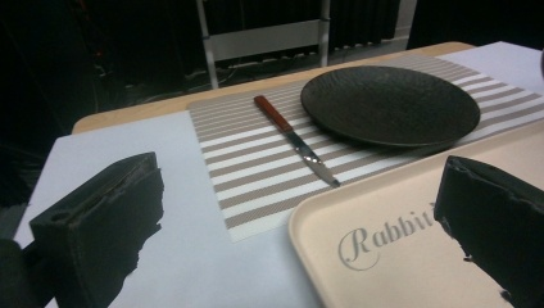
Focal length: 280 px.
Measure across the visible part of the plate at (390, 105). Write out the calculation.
Real size ≈ 20.2 cm
Edge pixels: (300, 96), (479, 116)
Apparent size = √((479 - 300)² + (116 - 96)²) = 180 px
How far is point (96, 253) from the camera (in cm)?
6.2
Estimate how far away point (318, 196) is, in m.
0.234
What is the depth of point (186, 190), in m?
0.269
